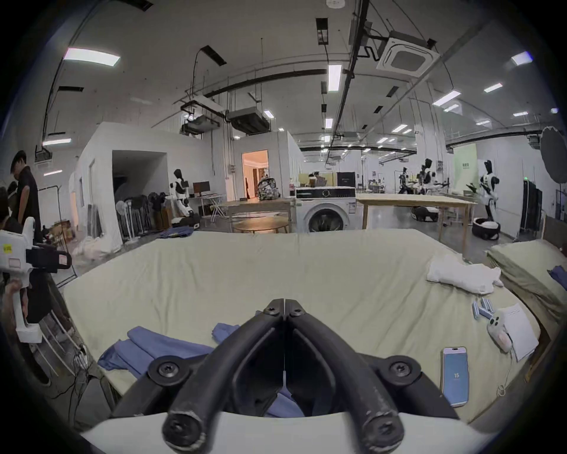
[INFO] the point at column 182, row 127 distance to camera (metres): 4.92
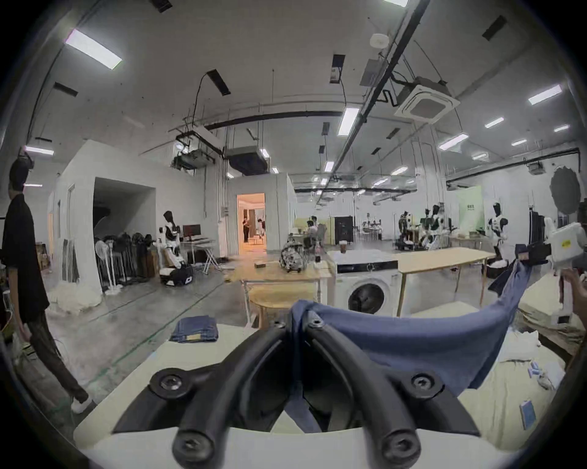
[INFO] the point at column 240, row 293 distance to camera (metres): 2.94
